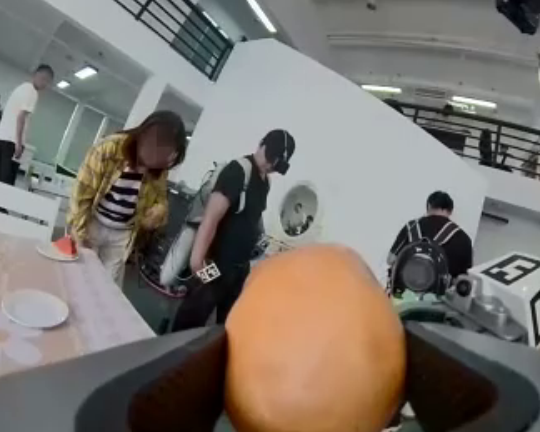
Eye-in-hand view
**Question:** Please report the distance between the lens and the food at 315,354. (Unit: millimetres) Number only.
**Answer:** 67

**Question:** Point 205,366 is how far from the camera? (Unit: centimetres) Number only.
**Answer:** 7.6

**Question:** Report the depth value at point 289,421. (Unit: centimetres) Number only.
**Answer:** 6.3

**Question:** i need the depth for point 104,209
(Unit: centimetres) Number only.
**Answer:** 118.3

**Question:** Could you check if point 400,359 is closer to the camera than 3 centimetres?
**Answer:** no

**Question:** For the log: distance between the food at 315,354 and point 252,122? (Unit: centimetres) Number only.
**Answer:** 342.5

